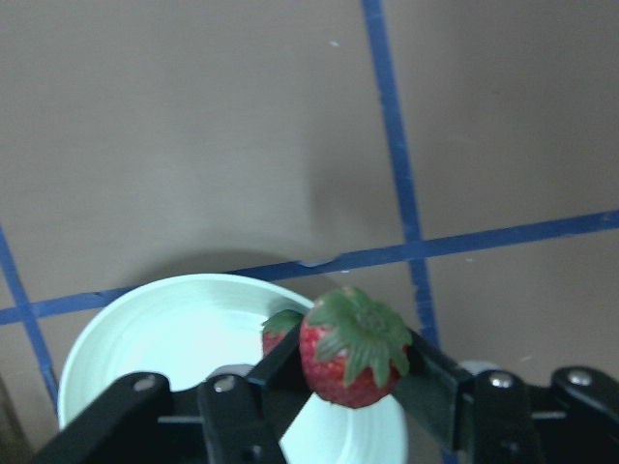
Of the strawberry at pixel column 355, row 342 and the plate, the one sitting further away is the plate.
